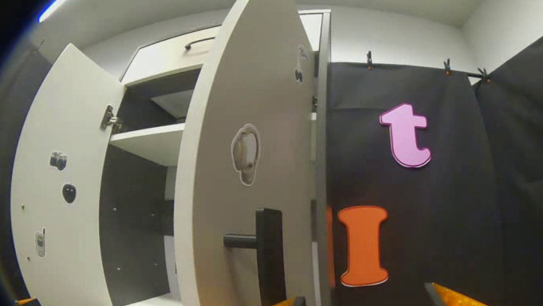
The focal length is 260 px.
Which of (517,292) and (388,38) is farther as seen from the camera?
(388,38)

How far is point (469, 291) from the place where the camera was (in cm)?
56.9

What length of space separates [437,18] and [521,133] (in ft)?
6.013

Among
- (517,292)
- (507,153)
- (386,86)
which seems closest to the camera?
(517,292)

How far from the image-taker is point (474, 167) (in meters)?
0.735

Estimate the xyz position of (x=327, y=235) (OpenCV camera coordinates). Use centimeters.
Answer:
(7.5, 13.2, 33.8)

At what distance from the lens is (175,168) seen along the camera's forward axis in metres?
0.808

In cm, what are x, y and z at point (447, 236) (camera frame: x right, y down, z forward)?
(59.4, 32.5, 67.7)

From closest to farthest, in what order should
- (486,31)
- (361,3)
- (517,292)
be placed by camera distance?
(517,292), (486,31), (361,3)

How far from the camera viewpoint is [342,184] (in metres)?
0.842

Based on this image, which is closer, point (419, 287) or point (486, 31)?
point (419, 287)

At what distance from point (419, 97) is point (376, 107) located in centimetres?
20.5

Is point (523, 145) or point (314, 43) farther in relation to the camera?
point (523, 145)

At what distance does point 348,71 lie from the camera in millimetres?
1041

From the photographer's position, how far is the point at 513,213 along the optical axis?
0.579 meters

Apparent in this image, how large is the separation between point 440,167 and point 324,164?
67.1 cm

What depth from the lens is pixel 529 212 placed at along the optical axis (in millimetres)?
507

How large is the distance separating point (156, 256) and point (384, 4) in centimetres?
248.3

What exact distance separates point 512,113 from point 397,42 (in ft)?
4.022

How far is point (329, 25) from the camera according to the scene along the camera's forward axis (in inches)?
19.94

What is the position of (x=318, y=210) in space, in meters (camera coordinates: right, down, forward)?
(0.065, 0.092, 0.347)

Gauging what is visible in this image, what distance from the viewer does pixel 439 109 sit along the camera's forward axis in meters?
0.881

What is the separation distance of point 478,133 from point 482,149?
0.083m
